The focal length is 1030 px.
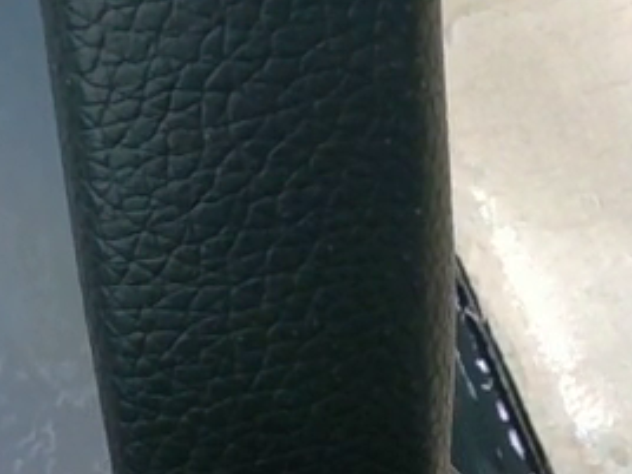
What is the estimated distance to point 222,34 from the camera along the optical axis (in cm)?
6.7

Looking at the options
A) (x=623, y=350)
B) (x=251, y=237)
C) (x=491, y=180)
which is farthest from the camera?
(x=491, y=180)

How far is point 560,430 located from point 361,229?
349 mm

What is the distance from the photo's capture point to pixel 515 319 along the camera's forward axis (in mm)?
420

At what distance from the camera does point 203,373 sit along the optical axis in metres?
0.07

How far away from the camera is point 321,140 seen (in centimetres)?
7.0

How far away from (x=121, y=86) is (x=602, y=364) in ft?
1.17

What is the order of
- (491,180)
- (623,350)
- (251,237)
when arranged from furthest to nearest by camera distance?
(491,180) → (623,350) → (251,237)

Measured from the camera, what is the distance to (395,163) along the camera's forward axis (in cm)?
7.1

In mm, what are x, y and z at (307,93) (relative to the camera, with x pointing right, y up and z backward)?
(-1, 10, -69)

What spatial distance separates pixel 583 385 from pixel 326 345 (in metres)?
0.34

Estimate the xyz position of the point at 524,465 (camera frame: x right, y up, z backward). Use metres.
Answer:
(0.082, -0.090, -0.400)

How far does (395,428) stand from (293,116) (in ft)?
0.08

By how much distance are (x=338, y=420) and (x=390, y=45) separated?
0.089 feet

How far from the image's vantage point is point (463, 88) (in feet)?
1.50

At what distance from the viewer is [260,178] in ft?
0.23

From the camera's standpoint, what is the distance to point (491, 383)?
16.35 inches

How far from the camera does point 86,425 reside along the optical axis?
21.26 inches

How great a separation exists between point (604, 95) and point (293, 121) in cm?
37.1

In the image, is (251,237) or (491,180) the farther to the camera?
(491,180)

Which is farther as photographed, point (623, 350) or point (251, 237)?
point (623, 350)

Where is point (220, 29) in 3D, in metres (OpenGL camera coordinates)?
(-0.006, 0.013, -0.067)

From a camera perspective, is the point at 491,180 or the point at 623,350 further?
the point at 491,180
